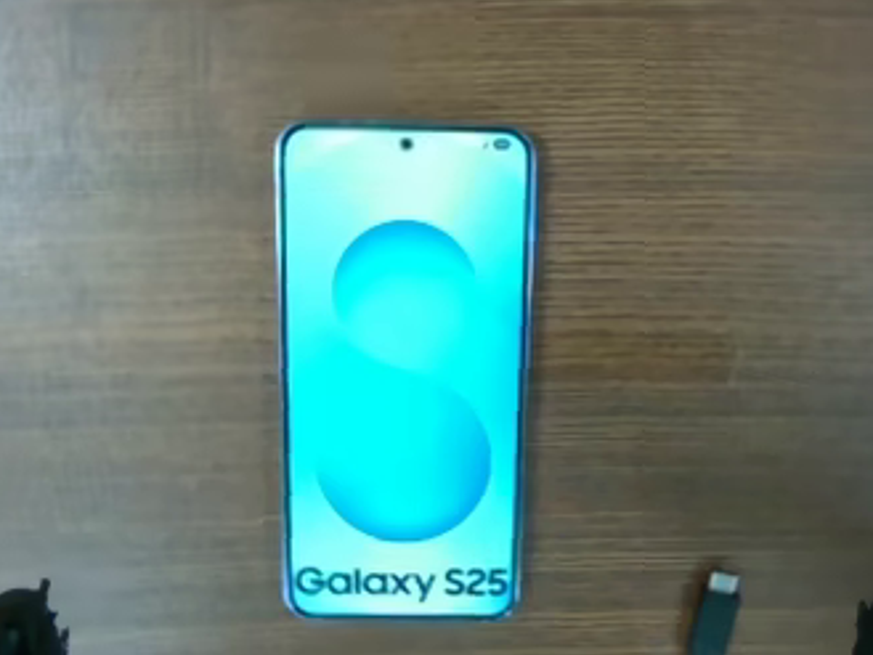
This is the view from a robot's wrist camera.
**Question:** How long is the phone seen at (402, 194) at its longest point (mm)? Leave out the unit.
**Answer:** 145

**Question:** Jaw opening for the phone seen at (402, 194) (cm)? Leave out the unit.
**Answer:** 7.0

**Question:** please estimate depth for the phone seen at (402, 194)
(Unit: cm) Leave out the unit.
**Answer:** 24.0

